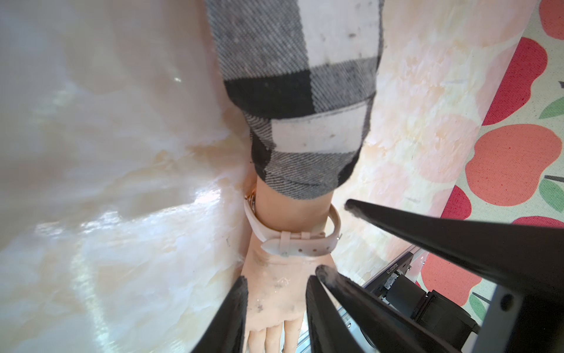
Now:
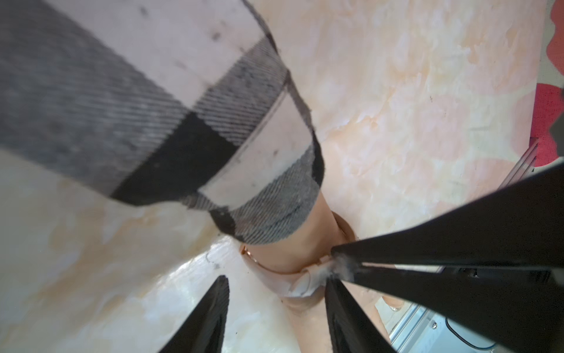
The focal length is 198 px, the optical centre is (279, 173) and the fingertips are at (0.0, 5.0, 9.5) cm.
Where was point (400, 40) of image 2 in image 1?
[415, 111]
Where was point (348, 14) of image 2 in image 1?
[403, 79]
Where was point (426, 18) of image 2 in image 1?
[430, 106]
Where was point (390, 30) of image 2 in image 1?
[414, 101]
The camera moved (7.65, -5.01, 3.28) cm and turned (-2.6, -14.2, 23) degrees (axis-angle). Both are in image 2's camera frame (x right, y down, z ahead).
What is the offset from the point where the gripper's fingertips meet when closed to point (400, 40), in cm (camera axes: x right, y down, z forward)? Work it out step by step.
Match in image 1: (415, 111)
Lens distortion: small
Without the rotation = (415, 111) rotated by (2.6, 14.2, -23) degrees = (457, 14)
Disparity in x = 457 - 400 = 57 px
Pixels from centre = 457 - 279 = 178 px
Depth = (focal length · move right - pixels from centre · move ahead) / disparity = (198 · 7.65 - 178 · 3.28) / 57 = (1514.7 - 583.84) / 57 = 930.86 / 57 = 16.3 cm
Right of the camera ≈ 10.1 cm
Down from the camera ≈ -10.4 cm
Offset = (right, down, depth) - fingertips = (10.1, -10.4, 16.3) - (0.0, 5.0, 9.5) = (10.1, -15.4, 6.8) cm
Between the fingers? no
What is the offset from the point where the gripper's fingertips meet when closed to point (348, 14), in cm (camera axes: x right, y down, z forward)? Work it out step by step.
Match in image 1: (403, 79)
Lens distortion: small
Without the rotation = (403, 79) rotated by (2.6, 14.2, -23) degrees = (425, -13)
Disparity in x = 425 - 348 = 77 px
Pixels from centre = 425 - 279 = 146 px
Depth = (focal length · move right - pixels from centre · move ahead) / disparity = (198 · 7.65 - 146 · 3.28) / 77 = (1514.7 - 478.88) / 77 = 1035.82 / 77 = 13.5 cm
Right of the camera ≈ 4.7 cm
Down from the camera ≈ -10.2 cm
Offset = (right, down, depth) - fingertips = (4.7, -10.2, 13.5) - (0.0, 5.0, 9.5) = (4.7, -15.2, 4.0) cm
Between the fingers? no
